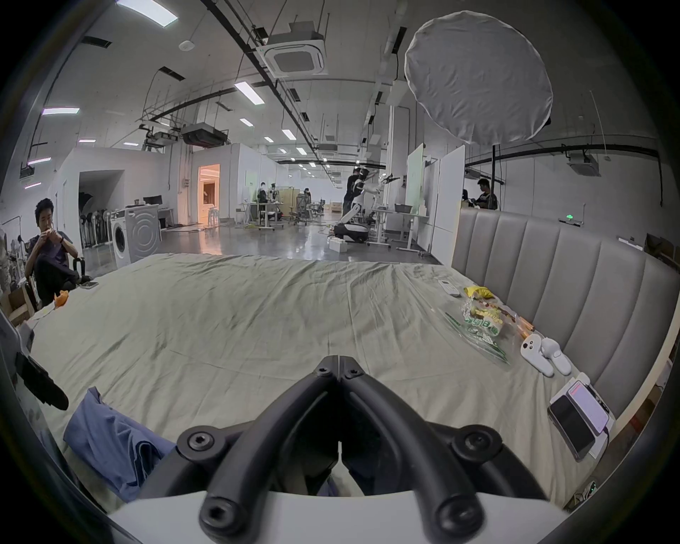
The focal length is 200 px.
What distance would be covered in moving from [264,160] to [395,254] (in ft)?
20.969

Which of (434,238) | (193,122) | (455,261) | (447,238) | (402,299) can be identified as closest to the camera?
(402,299)

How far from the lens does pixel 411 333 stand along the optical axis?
47.0cm

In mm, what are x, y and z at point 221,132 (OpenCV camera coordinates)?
(-4233, -4943, 5190)

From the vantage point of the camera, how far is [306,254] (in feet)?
10.322

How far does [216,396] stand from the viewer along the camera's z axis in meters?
0.248

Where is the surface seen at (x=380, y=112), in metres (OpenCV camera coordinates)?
(1.391, -5.461, 5.399)

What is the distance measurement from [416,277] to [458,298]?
0.773 ft

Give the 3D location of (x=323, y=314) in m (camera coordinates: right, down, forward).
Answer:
(-0.046, 0.115, 0.535)

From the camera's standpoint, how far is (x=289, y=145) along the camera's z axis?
21.940ft

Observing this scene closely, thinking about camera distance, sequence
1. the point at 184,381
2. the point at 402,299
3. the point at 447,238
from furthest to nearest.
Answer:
the point at 447,238 → the point at 402,299 → the point at 184,381

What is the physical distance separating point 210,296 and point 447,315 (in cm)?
74.8

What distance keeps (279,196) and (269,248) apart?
3.845 metres

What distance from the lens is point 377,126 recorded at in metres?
5.915

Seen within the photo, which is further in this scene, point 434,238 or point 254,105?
point 254,105

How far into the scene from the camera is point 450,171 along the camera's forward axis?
2.503 metres

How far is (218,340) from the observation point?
1.237ft

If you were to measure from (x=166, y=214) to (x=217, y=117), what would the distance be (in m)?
3.913

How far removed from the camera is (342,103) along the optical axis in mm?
5437

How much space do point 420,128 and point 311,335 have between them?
690.3 cm

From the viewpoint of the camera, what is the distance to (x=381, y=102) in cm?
499.0

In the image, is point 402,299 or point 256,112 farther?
point 256,112
